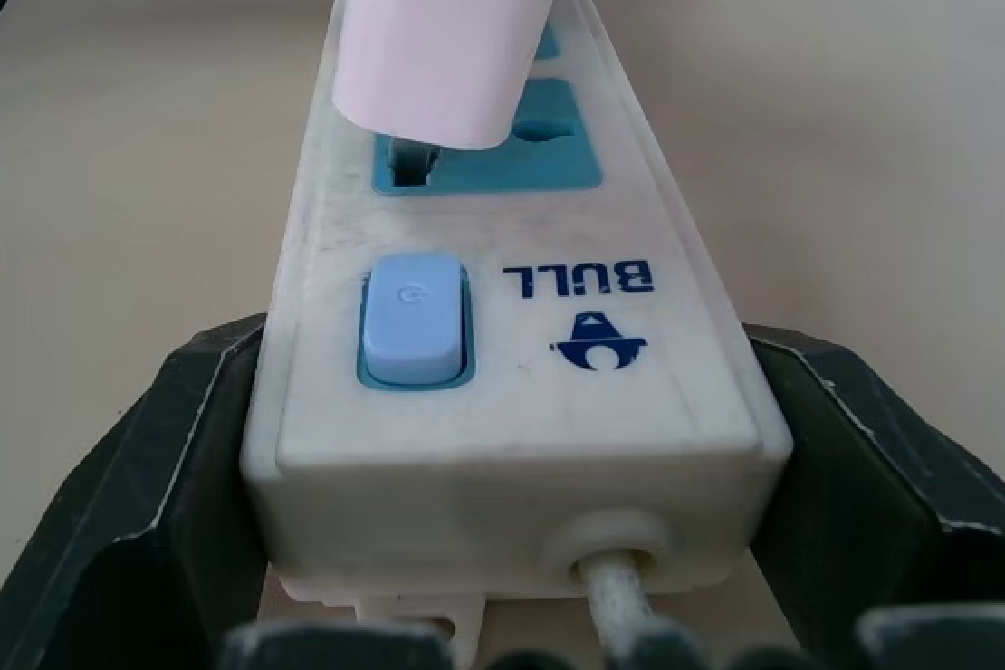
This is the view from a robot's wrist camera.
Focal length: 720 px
* **the blue switch at pixel 415,321 width, estimated (mm):** 10
* **the blue switch at pixel 415,321 depth (mm):** 77
